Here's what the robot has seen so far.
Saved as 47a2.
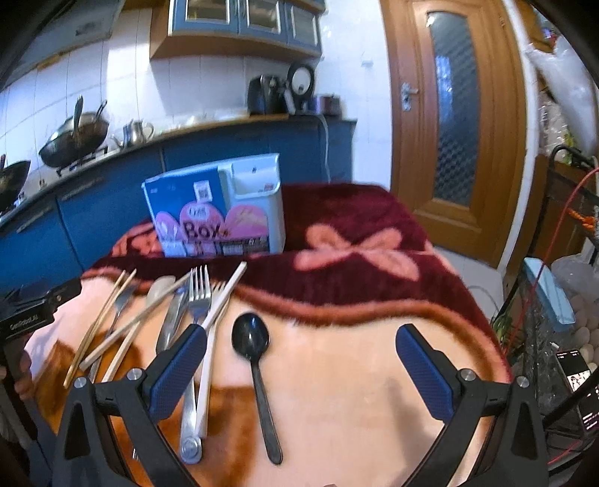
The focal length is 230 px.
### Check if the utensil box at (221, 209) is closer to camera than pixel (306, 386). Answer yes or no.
No

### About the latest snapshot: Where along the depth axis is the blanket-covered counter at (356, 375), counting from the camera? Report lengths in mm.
139

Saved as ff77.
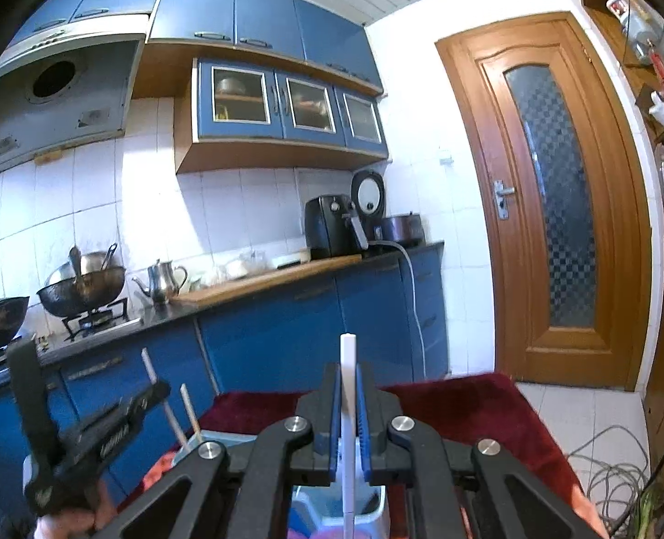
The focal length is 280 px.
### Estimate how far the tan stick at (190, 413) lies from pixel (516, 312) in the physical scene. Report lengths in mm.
1387

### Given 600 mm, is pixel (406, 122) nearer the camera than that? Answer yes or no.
No

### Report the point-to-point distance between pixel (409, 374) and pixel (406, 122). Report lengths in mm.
1347

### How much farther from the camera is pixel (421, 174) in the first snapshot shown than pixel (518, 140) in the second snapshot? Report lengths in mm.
216

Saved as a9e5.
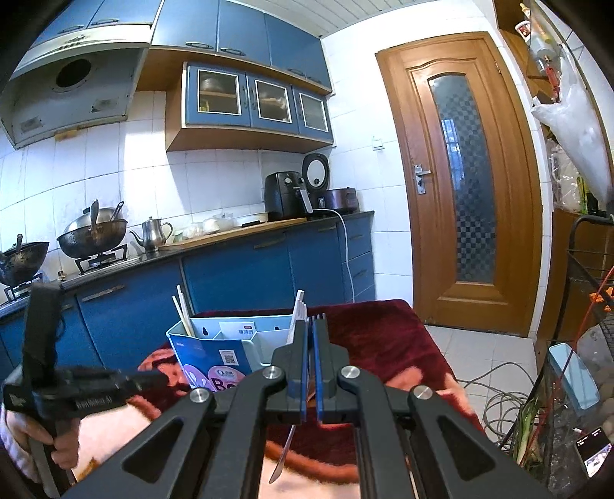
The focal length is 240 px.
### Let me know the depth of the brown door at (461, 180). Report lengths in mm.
1066

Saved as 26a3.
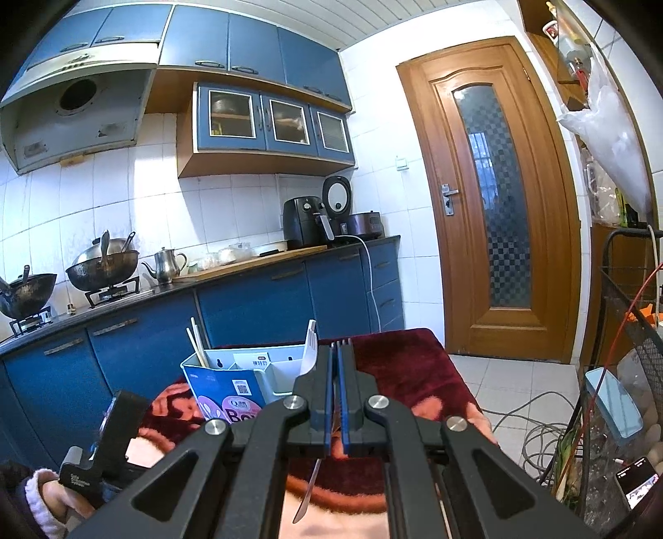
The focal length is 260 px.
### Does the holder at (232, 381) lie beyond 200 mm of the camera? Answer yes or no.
Yes

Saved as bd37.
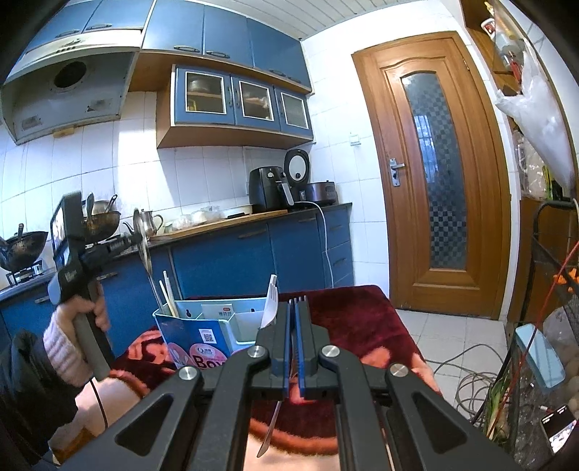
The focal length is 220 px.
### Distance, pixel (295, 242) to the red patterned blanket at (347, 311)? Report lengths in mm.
742

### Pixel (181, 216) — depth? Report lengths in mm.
1005

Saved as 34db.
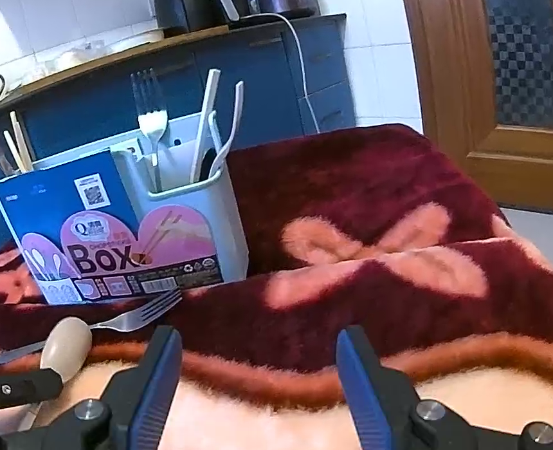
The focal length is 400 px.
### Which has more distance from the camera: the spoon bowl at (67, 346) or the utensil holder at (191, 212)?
utensil holder

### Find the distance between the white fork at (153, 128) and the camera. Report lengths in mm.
286

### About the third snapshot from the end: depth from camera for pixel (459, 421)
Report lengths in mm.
64

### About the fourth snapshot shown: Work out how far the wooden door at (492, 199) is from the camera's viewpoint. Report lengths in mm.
1096

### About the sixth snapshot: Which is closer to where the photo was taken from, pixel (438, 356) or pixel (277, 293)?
pixel (438, 356)

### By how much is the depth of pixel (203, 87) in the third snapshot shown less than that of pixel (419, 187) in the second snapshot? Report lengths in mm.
635

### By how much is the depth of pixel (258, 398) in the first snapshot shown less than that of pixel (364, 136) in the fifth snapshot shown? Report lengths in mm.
1182

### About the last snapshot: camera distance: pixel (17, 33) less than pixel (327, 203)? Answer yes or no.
No

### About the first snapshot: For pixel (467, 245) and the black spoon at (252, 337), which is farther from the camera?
pixel (467, 245)

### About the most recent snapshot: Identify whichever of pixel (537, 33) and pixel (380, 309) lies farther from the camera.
pixel (537, 33)

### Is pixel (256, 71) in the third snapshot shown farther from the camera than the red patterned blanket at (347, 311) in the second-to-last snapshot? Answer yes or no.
Yes

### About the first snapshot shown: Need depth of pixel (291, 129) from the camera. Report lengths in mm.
966

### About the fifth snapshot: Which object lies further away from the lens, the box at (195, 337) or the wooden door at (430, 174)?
wooden door

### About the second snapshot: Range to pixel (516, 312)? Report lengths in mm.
1146

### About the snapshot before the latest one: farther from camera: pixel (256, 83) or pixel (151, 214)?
pixel (256, 83)

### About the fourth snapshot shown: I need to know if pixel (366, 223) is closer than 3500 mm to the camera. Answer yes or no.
Yes

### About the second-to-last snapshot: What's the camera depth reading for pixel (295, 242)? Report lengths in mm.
1160

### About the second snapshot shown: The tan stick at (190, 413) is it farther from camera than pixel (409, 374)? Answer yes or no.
No

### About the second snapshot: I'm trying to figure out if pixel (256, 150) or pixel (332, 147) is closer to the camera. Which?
pixel (256, 150)

